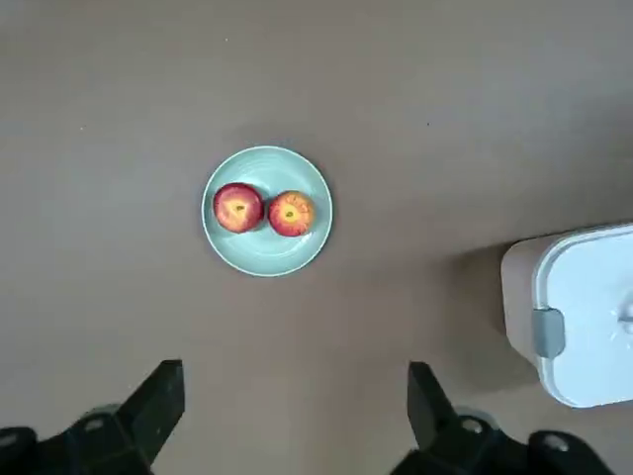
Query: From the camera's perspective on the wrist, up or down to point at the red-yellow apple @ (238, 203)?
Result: up
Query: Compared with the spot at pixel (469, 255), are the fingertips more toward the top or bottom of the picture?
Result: bottom
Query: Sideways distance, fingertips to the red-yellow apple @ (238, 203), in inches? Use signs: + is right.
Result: -4.3
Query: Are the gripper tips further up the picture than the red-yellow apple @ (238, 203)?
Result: no
